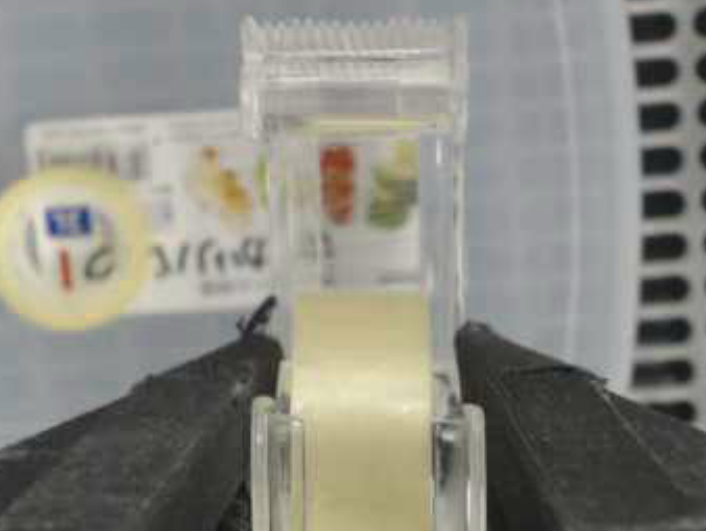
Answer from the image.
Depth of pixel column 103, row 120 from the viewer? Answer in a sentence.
It's 35cm away.
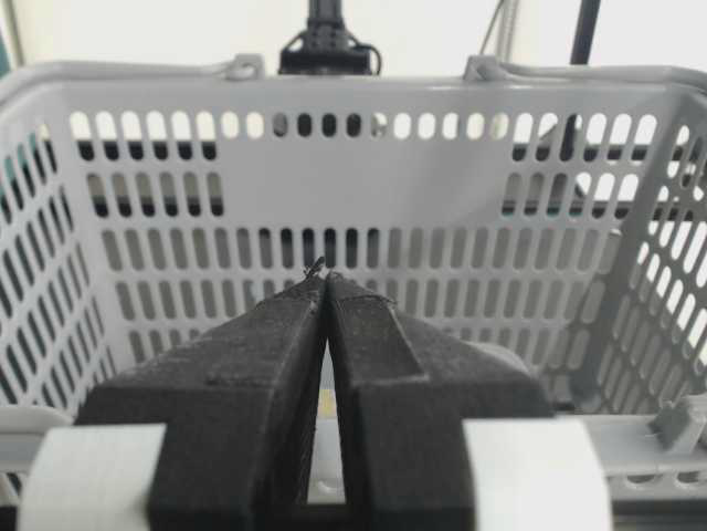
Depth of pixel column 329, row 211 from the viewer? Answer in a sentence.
It's 46cm away.
